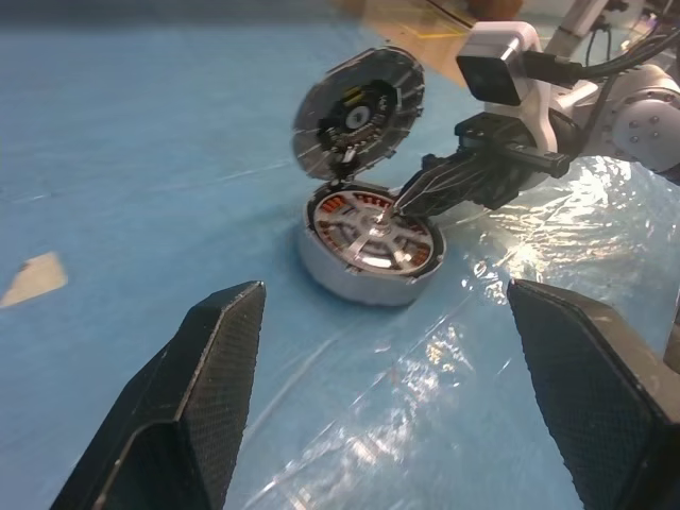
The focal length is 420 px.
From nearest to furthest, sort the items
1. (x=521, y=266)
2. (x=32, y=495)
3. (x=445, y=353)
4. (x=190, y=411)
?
(x=190, y=411), (x=32, y=495), (x=445, y=353), (x=521, y=266)

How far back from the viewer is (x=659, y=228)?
439 millimetres

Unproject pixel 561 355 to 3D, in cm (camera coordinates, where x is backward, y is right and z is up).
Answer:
(-8.0, 4.2, -1.9)

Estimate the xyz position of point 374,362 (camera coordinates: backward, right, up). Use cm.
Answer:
(-22.3, 1.8, -5.6)

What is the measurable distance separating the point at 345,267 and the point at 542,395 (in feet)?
0.51

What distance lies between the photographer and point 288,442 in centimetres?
18.2

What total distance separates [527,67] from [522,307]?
0.21m

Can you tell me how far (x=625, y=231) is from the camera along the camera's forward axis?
1.354 ft

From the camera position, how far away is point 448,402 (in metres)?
0.22

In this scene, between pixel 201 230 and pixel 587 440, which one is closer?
pixel 587 440

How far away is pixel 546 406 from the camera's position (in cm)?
8.6

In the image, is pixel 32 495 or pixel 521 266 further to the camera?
pixel 521 266

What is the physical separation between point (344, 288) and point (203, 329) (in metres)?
0.17

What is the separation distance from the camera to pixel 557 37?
785 millimetres

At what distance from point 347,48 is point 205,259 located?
467 millimetres

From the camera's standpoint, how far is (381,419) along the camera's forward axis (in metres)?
0.20

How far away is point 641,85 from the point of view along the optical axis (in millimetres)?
296

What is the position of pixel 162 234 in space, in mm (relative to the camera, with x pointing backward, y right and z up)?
(-250, -108, 14)

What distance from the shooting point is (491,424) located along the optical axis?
0.703 feet

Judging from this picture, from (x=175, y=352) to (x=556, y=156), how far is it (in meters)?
0.26

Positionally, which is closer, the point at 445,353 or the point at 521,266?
the point at 445,353

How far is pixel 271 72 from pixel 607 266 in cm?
38.6

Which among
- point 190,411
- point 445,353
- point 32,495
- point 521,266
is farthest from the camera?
point 521,266
